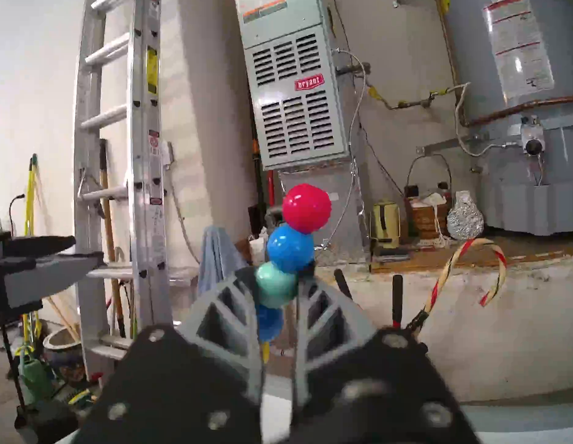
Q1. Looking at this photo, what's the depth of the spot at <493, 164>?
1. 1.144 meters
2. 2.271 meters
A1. 1

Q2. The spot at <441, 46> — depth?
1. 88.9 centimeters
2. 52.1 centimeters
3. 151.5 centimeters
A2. 3

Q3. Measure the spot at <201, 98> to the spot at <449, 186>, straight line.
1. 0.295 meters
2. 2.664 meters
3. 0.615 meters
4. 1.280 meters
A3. 4

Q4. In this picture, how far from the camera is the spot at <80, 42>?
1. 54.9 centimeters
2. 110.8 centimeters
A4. 2

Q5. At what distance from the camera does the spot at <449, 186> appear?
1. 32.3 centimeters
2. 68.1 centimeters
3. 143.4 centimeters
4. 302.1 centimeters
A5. 3

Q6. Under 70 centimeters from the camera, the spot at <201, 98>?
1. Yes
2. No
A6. 2

